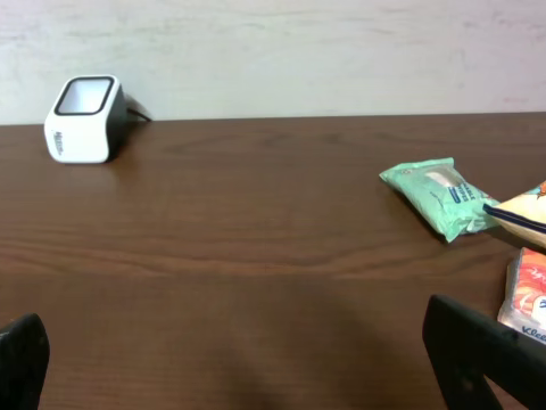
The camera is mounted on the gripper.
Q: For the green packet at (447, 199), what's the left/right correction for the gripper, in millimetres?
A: right 208 millimetres
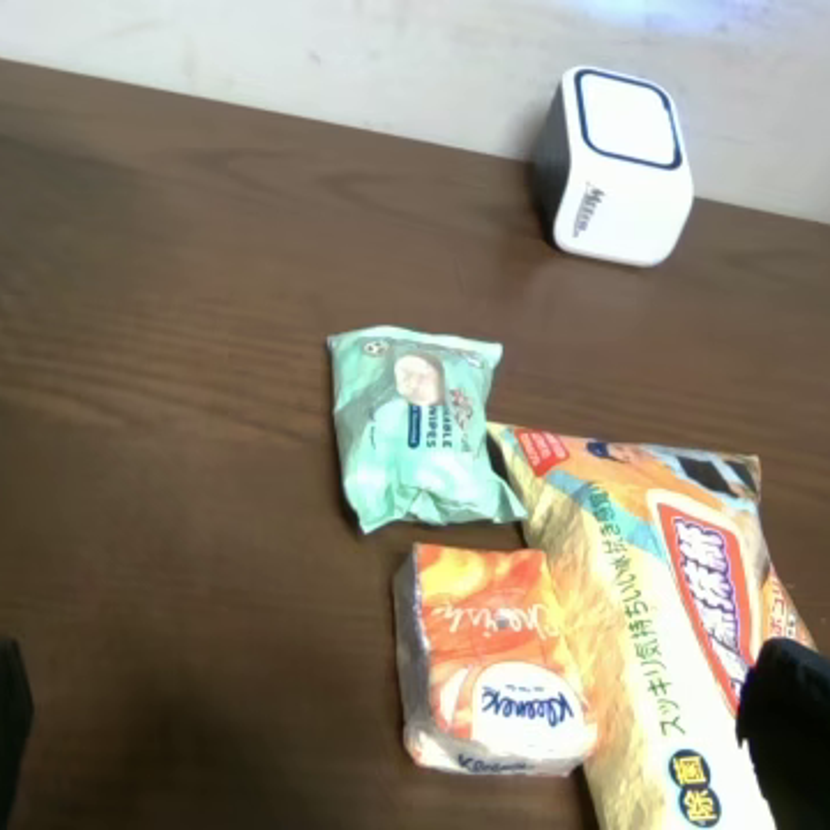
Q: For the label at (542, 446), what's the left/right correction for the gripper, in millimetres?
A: right 69 millimetres
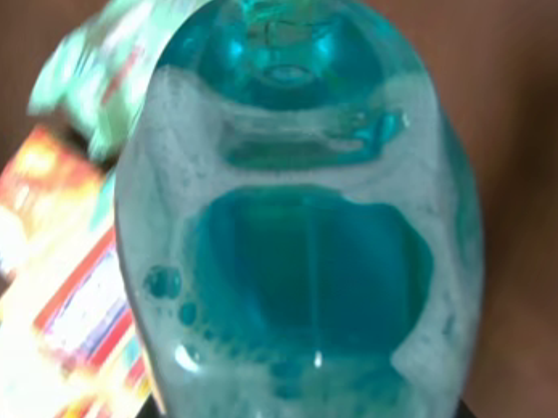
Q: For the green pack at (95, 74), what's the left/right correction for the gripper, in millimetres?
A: left 109 millimetres
